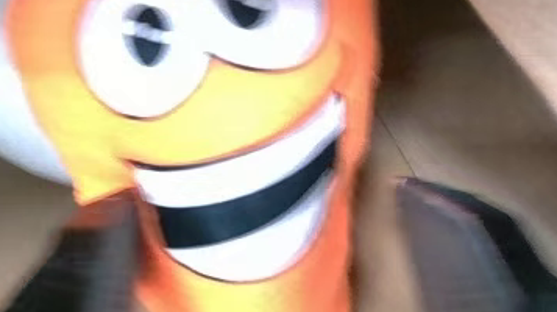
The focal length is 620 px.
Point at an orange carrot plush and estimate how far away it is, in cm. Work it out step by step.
Location: (208, 109)
Endpoints: (34, 108), (376, 65)
Size in the image = sqrt((376 - 34)^2 + (108 - 65)^2) = 345 px
Actual size ≈ 6.0 cm
Depth = focal length * actual size / size in the image = 620 * 6.0 / 345 = 10.8 cm
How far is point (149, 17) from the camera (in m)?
0.099
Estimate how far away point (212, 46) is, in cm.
9.9
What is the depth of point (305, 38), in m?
0.100
